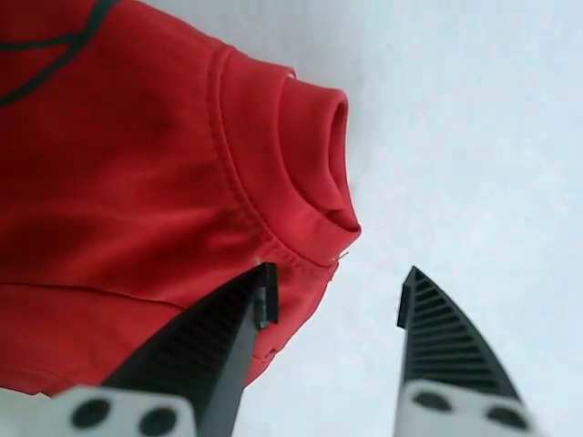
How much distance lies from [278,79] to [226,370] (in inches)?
3.50

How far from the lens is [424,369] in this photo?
0.085 m

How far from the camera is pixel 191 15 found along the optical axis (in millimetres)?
134

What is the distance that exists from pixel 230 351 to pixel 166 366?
14 millimetres

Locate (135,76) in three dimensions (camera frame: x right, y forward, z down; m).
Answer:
(-0.052, 0.131, -0.045)

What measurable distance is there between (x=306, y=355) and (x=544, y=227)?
117mm

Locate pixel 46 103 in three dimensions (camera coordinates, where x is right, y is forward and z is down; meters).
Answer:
(-0.083, 0.135, -0.038)

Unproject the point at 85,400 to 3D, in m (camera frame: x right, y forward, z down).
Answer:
(-0.038, 0.073, 0.032)

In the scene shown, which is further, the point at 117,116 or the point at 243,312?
the point at 117,116

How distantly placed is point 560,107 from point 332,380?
152 millimetres

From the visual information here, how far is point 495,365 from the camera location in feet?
0.280

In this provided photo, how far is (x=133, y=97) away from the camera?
0.436 ft

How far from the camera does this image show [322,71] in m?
0.141

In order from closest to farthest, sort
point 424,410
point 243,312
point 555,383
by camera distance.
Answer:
point 424,410 < point 243,312 < point 555,383

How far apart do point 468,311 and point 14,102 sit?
19.2cm

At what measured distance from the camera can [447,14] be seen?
0.435 feet

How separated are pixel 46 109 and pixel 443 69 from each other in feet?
0.436

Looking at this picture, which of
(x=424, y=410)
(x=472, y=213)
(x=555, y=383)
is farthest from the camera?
(x=555, y=383)

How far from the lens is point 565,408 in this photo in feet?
0.679

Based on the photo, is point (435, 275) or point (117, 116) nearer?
point (117, 116)

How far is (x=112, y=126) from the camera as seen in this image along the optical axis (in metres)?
0.136

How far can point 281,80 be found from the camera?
5.21 inches
